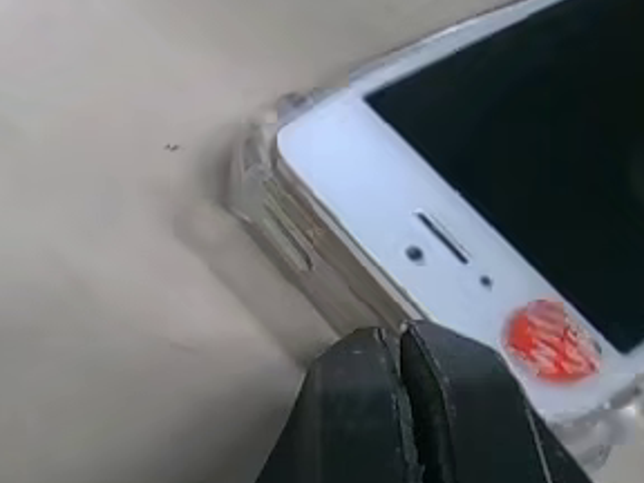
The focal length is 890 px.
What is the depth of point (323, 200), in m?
0.113
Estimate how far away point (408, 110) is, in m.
0.122
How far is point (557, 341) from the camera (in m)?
0.107
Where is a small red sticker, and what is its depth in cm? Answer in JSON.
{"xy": [553, 341], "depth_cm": 10.7}
